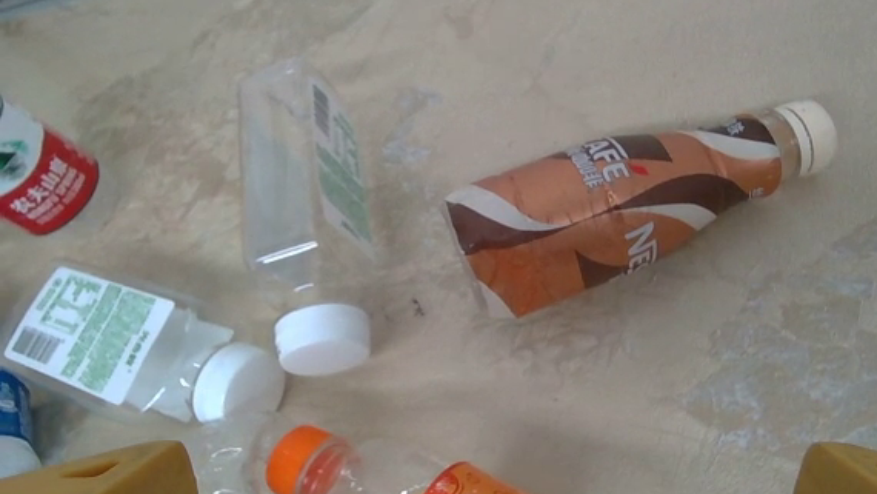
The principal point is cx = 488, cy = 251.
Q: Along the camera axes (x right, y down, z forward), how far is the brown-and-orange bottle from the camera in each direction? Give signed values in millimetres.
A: (23, -9, 231)
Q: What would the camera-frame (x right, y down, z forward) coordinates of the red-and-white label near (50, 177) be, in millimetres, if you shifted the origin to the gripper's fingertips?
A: (-257, -77, 257)
